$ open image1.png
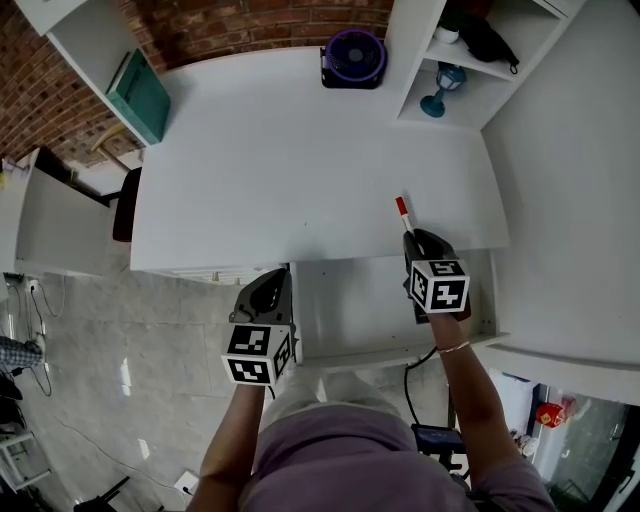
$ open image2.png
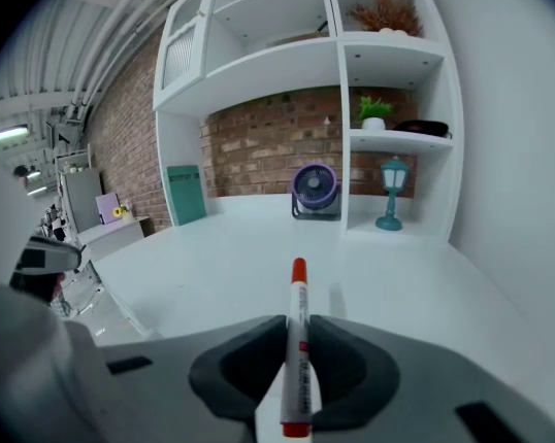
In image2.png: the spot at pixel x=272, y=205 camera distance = 69 cm
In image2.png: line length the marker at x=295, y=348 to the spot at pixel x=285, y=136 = 75 cm
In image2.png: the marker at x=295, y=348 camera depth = 9 cm
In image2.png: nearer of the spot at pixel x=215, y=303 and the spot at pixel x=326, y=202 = the spot at pixel x=215, y=303
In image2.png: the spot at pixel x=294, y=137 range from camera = 65 cm
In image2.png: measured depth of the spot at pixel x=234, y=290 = 22 cm
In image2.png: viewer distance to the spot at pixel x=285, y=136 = 66 cm
